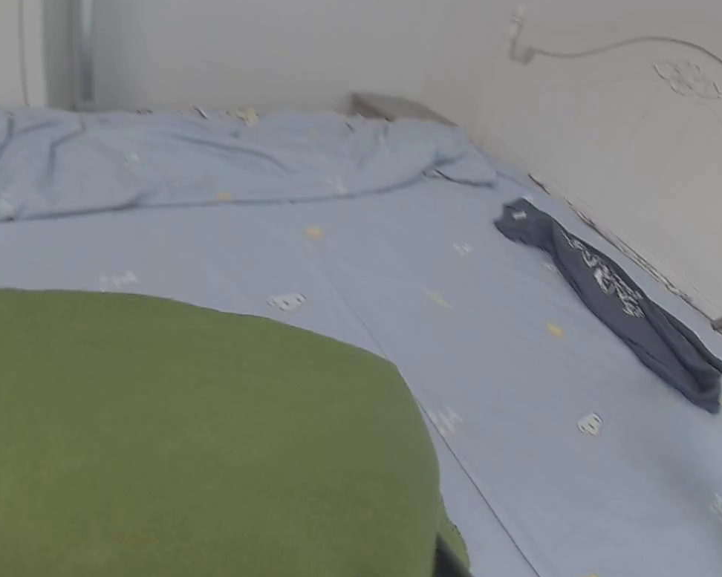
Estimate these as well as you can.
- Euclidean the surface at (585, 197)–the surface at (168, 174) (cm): 123.2
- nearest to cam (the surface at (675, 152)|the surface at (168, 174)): surface at (168, 174)
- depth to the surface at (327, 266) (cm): 59.9
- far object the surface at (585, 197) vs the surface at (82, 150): surface at (585, 197)
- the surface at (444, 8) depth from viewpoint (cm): 163.3
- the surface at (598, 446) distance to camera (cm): 43.6
